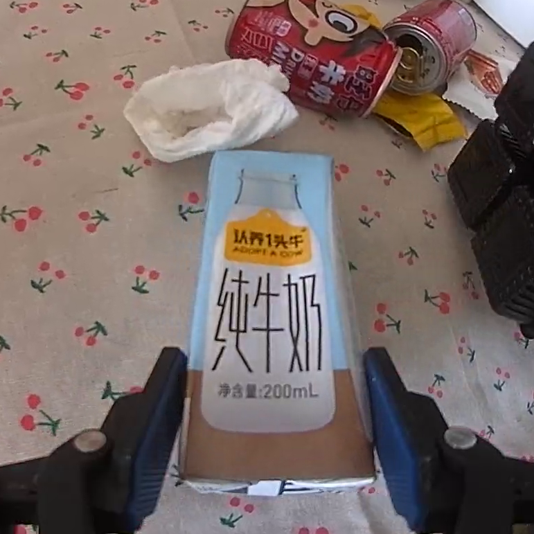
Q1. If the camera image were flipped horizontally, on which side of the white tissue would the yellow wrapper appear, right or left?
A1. Left.

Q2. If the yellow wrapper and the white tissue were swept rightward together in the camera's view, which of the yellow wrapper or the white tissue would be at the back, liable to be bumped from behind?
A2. The white tissue.

